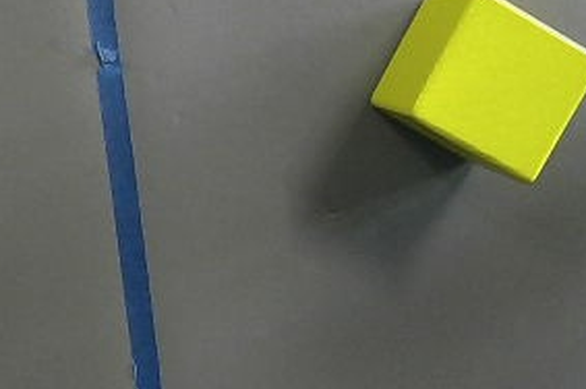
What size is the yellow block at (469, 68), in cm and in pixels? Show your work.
Actual size ≈ 6.3 cm
Edge pixels: (407, 34), (568, 123)
Size in pixels = √((568 - 407)² + (123 - 34)²) = 184 px
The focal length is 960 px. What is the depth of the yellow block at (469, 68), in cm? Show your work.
Depth = focal length × actual size / size in pixels = 960 × 6.3 / 184 = 32.9 cm
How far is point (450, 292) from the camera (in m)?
0.370
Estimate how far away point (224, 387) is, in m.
0.365
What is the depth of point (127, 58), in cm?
35.6
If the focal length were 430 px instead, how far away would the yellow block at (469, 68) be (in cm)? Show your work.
Depth = focal length × actual size / size in pixels = 430 × 6.3 / 184 = 14.7 cm
